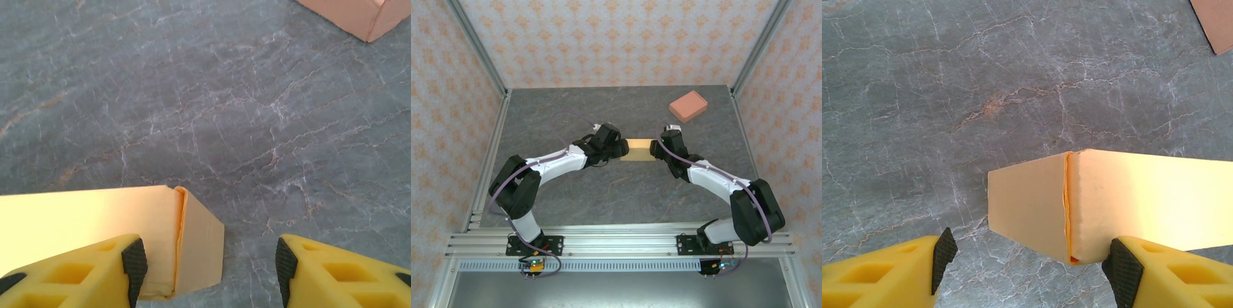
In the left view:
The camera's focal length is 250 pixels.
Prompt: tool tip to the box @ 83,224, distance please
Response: Approx. 0.059 m.

